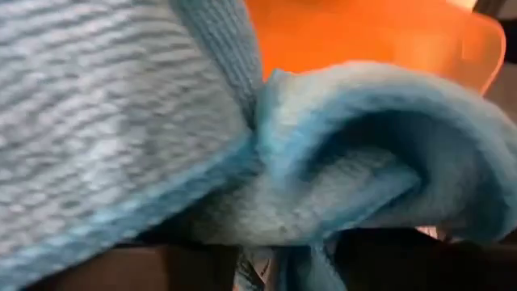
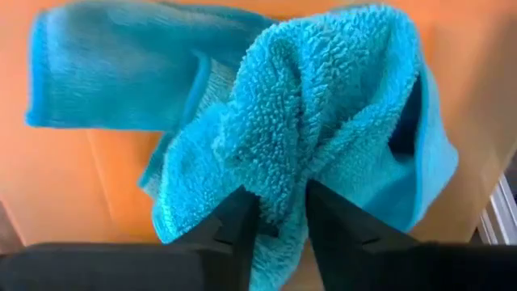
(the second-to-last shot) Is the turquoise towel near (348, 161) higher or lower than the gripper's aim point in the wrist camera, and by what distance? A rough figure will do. Up 3 centimetres
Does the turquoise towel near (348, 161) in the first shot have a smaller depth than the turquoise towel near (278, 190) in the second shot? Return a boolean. True
